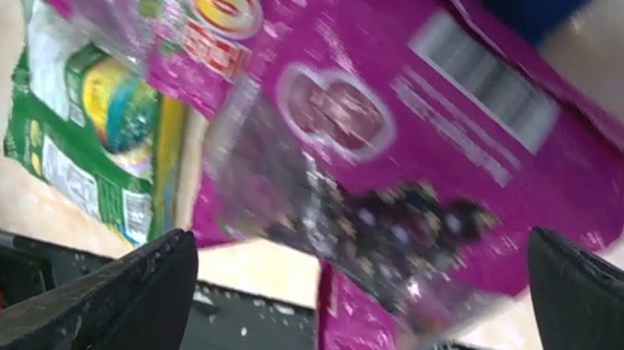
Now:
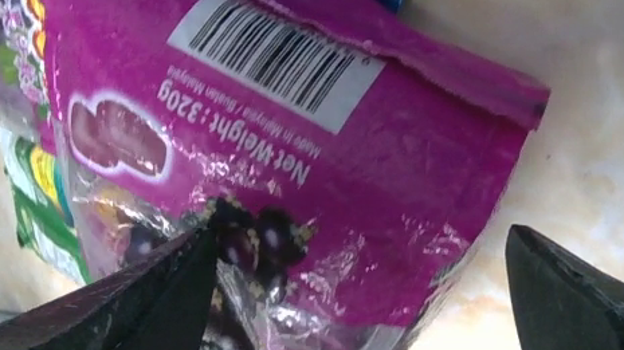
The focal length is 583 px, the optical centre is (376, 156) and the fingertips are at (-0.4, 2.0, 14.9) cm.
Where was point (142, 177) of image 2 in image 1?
[343, 150]
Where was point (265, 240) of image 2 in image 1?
[445, 223]
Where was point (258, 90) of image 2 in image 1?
[479, 106]
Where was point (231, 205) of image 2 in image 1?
[423, 190]
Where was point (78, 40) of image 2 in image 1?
[320, 23]
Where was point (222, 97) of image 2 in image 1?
[449, 104]
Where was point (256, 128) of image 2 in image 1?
[473, 135]
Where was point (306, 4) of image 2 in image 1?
[504, 41]
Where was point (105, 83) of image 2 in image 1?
[344, 68]
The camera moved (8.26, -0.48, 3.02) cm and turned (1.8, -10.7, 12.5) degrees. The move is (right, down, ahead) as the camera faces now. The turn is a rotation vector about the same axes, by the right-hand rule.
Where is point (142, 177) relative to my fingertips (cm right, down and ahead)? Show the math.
Match in image 1: (343, 150)
Lens distortion: small
Corrected for the turn = (343, 150) rotated by (-1.8, 10.7, -12.5) degrees = (453, 164)
Parallax in x = 453 - 142 = 311 px
Pixels from centre = 453 - 376 = 77 px
Depth = (focal length * move right - pixels from centre * move ahead) / parallax = (583 * 8.26 - 77 * 3.02) / 311 = (4815.58 - 232.54) / 311 = 4583.04 / 311 = 14.7 cm
Right of the camera = (x - centre x) * depth / focal length = (142 - 376) * 14.7 / 583 = -5.9 cm
Down from the camera = (y - centre y) * depth / focal length = (177 - 156) * 14.7 / 583 = 0.5 cm
Offset = (right, down, depth) - fingertips = (-5.9, 0.5, 14.7) - (-0.4, 2.0, 14.9) = (-5.5, -1.5, -0.2) cm
Is that point where the fingertips would close? no
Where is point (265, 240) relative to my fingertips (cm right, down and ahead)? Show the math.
Match in image 1: (445, 223)
Lens distortion: small
Corrected for the turn = (445, 223) rotated by (-1.8, 10.7, -12.5) degrees = (575, 215)
Parallax in x = 575 - 265 = 310 px
Pixels from centre = 575 - 376 = 199 px
Depth = (focal length * move right - pixels from centre * move ahead) / parallax = (583 * 8.26 - 199 * 3.02) / 310 = (4815.58 - 600.98) / 310 = 4214.6 / 310 = 13.6 cm
Right of the camera = (x - centre x) * depth / focal length = (265 - 376) * 13.6 / 583 = -2.6 cm
Down from the camera = (y - centre y) * depth / focal length = (240 - 156) * 13.6 / 583 = 2.0 cm
Offset = (right, down, depth) - fingertips = (-2.6, 2.0, 13.6) - (-0.4, 2.0, 14.9) = (-2.2, 0.0, -1.3) cm
Is that point where the fingertips would close? maybe
